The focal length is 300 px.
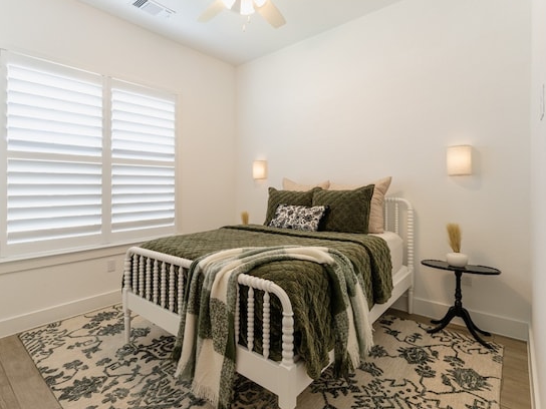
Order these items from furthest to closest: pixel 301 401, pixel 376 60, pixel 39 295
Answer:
pixel 376 60, pixel 39 295, pixel 301 401

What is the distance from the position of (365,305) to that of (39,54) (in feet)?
11.0

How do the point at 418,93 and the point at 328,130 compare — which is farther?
the point at 328,130

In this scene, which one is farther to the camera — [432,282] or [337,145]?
[337,145]

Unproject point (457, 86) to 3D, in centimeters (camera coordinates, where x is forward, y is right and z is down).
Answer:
(278, 164, -105)

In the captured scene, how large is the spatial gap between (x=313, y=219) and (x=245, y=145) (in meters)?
2.03

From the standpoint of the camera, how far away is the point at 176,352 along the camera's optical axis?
1.70 m

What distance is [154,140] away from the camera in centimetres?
346

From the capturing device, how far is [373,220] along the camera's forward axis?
9.44 ft

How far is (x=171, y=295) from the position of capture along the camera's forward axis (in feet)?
6.25

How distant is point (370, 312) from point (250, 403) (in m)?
1.01

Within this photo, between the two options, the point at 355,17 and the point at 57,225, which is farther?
the point at 355,17

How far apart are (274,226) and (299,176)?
3.38ft

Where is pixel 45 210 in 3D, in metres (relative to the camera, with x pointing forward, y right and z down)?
(2.59, -2.07, 0.05)

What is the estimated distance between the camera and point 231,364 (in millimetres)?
1468

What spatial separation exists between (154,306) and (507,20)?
3.55 metres

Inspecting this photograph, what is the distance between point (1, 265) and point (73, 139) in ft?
4.10

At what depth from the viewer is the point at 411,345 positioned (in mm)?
2374

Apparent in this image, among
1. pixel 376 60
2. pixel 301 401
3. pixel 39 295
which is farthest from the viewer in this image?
pixel 376 60

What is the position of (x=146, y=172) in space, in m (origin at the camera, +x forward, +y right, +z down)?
(3.40, -1.49, -0.37)

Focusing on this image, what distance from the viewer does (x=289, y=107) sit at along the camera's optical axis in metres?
3.93

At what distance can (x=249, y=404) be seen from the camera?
1.66m

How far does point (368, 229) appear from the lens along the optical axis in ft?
9.32
